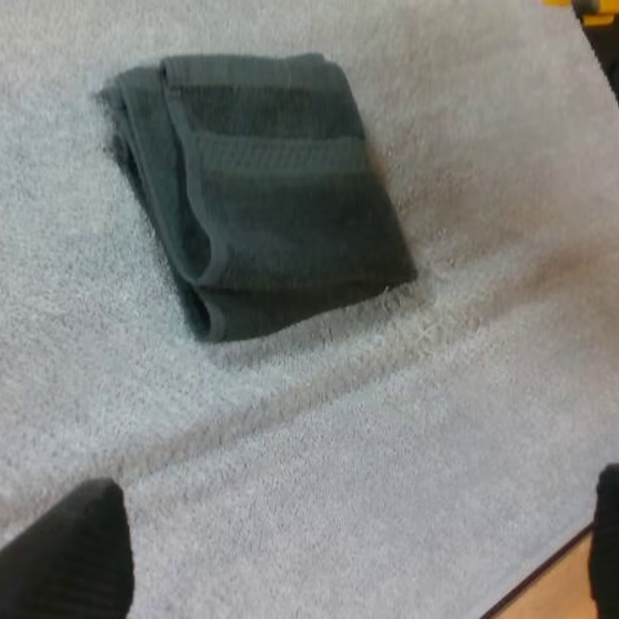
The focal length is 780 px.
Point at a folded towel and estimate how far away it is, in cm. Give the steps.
Location: (267, 195)
Opposite edges: (208, 55), (303, 318)
Apparent size = sqrt((303 - 208)^2 + (318 - 55)^2) = 280 px
Actual size ≈ 15.9 cm
Distance = focal length * actual size / apparent size = 780 * 15.9 / 280 = 44.3 cm
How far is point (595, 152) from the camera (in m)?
0.64
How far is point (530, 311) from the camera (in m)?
0.55
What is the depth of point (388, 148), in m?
0.51
